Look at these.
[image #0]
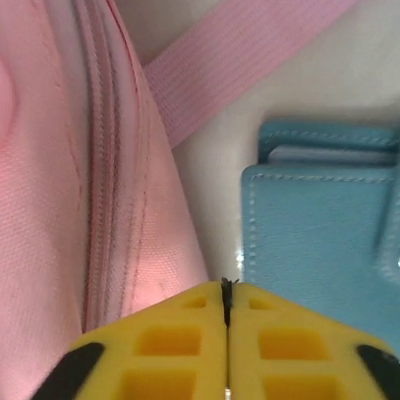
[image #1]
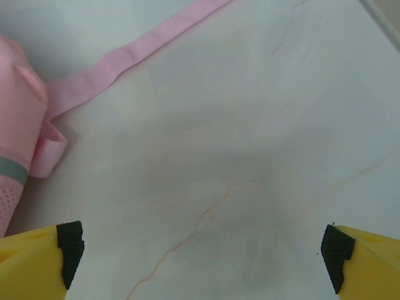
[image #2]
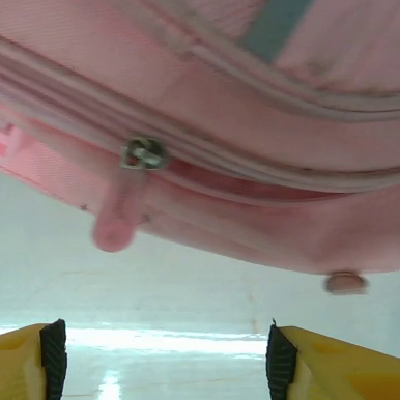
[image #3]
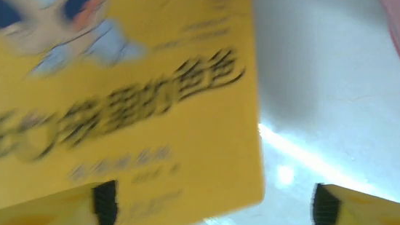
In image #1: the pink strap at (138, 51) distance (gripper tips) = 17.3 cm
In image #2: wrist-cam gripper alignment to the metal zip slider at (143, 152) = Left 0.7 cm / up 3.2 cm
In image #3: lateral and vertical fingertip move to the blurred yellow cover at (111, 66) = Left 4.0 cm / up 3.3 cm
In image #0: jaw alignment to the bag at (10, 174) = Left 4.5 cm / up 3.5 cm
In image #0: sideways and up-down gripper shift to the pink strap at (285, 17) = Right 1.6 cm / up 6.0 cm
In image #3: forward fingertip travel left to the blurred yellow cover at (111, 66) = 3.4 cm
